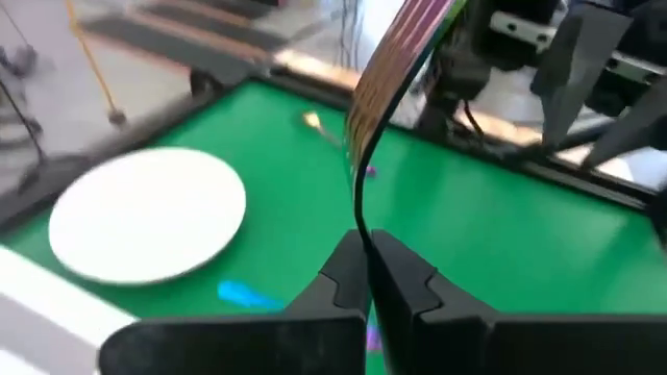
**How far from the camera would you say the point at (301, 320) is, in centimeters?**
3.6

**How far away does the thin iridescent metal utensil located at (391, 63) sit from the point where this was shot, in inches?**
3.6

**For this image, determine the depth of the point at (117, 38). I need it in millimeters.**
2638

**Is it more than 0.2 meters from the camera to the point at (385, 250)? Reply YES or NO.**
NO

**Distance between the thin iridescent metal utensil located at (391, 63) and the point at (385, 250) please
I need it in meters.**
0.050

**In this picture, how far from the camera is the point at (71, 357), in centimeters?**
27.8

